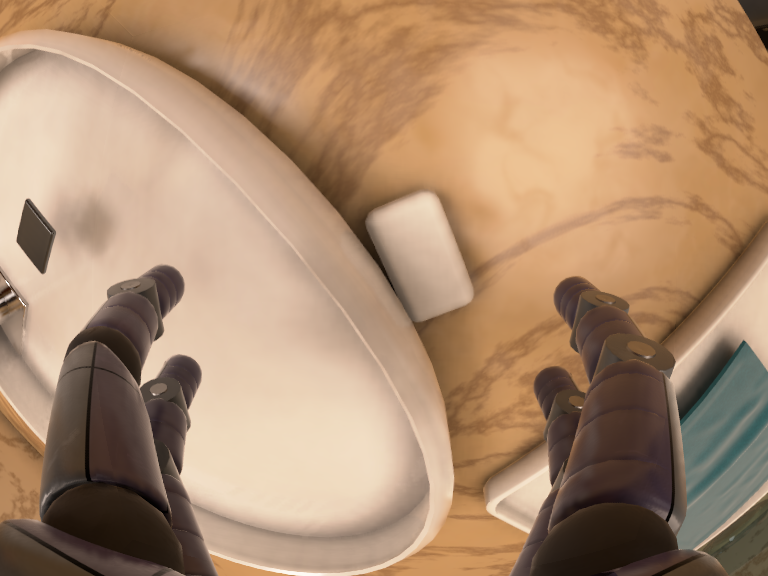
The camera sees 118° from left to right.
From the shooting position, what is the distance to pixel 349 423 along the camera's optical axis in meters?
0.265

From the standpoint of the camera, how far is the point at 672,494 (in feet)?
0.122

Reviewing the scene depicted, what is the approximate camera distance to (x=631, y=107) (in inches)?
7.28

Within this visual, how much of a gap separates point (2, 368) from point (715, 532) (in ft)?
3.362

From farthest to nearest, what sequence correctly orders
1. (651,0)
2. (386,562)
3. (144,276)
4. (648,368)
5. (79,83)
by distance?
(386,562)
(79,83)
(651,0)
(144,276)
(648,368)

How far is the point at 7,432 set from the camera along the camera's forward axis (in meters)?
0.355

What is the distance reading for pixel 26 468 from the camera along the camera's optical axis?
1.146ft

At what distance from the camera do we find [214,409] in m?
0.271

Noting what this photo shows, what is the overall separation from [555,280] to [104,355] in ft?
0.802

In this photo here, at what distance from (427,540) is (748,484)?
0.471 metres

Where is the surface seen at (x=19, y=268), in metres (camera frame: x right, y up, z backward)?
(-0.355, 0.019, -0.238)

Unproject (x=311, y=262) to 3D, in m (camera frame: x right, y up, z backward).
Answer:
(-0.032, 0.011, -0.162)

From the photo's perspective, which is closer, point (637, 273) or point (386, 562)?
point (637, 273)

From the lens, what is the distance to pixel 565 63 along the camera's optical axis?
18.0 centimetres

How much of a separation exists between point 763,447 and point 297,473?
0.545 metres

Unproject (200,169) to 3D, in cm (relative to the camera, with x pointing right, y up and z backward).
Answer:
(-11.3, 7.3, -20.1)

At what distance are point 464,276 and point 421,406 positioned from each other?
79 millimetres

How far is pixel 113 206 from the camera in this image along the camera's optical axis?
0.212 meters

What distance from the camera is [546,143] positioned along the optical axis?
0.658ft

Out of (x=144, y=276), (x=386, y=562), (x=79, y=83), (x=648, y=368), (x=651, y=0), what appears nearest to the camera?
(x=648, y=368)

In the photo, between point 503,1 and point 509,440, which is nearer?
point 503,1

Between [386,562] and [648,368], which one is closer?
[648,368]

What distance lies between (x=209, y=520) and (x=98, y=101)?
1.342ft
